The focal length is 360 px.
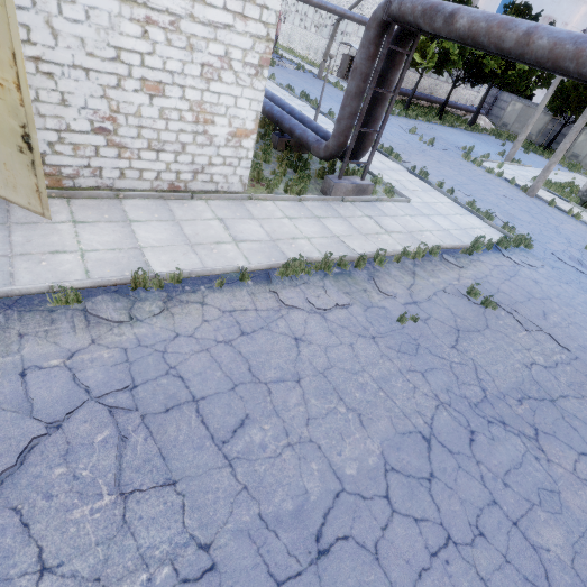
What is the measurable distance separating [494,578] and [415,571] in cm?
102

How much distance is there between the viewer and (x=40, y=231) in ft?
22.4

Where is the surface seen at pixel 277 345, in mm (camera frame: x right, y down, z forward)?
(-259, 884, 6102)

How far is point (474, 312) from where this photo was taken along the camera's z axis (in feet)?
28.3

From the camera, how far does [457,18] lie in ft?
24.9

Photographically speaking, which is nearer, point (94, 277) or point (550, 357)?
point (94, 277)

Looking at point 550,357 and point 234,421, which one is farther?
point 550,357

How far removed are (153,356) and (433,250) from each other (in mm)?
8304

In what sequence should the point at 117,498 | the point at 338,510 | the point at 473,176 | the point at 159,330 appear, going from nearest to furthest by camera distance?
the point at 117,498
the point at 338,510
the point at 159,330
the point at 473,176

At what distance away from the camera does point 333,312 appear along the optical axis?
7195 millimetres

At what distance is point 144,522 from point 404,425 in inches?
146

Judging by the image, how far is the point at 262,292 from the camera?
23.3ft

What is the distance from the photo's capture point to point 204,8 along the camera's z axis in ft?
24.1

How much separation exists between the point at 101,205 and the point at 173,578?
7182mm

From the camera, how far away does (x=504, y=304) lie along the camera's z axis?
30.4ft

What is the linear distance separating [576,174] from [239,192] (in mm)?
36135

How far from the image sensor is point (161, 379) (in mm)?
5022

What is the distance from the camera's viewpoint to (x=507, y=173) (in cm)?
2368

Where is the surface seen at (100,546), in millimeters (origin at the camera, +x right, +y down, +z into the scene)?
(-1847, 2426, 3452)

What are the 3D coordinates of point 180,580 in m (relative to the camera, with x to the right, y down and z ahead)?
(-1.07, 2.73, 3.39)

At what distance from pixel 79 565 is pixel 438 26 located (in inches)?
431

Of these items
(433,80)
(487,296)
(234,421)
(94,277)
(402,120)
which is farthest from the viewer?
(433,80)

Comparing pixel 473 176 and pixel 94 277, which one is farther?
pixel 473 176
